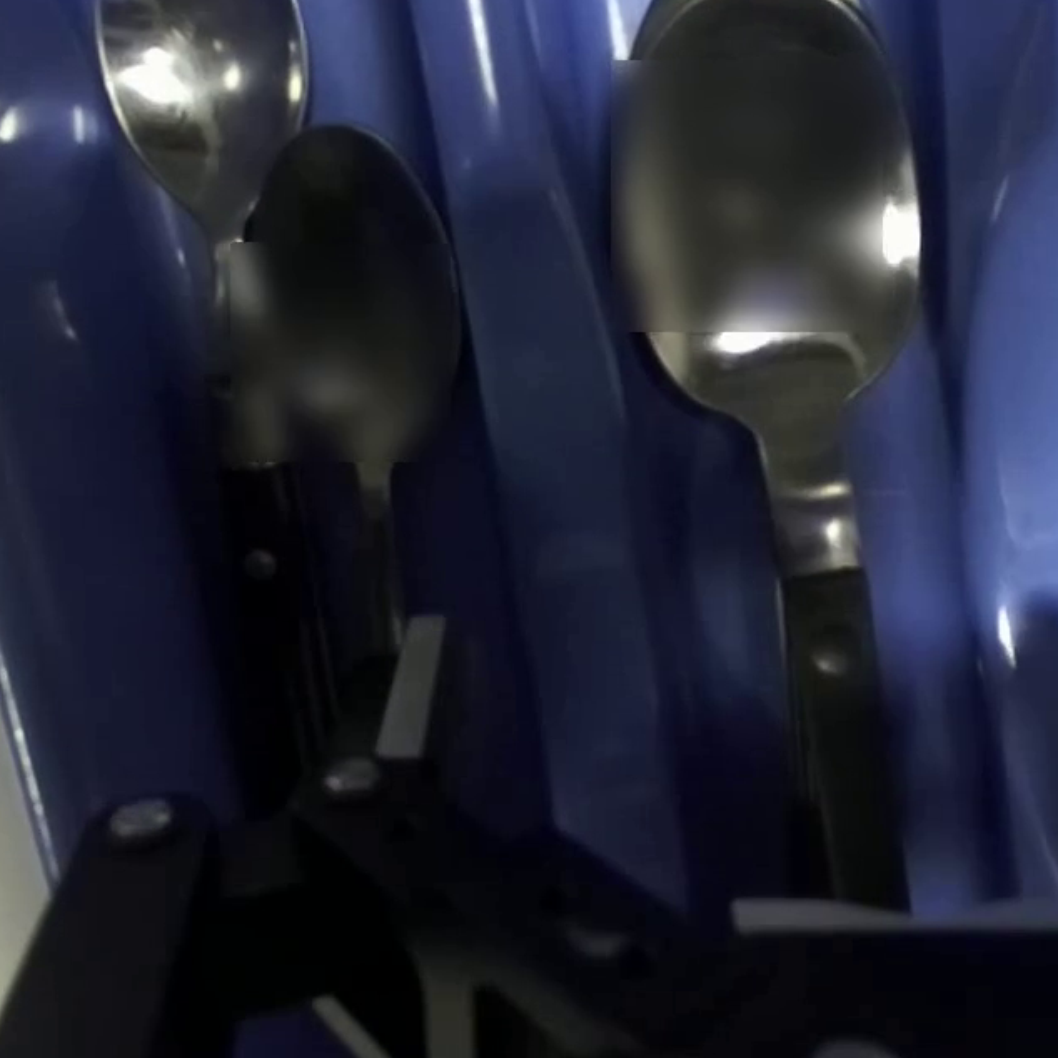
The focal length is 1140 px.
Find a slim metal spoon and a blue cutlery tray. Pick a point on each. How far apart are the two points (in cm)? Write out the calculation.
Slim metal spoon: pixel (346, 237), depth ≈ 15.9 cm
Blue cutlery tray: pixel (576, 493), depth ≈ 16.5 cm
Offset across the image ≈ 4.8 cm
Depth offset = 16.5 - 15.9 = 0.6 cm
Distance = √(offset across the image² + depth offset²) = √(4.8² + 0.6²) = 4.8 cm
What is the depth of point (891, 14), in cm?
15.2
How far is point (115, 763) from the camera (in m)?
0.15
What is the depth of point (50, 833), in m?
0.14
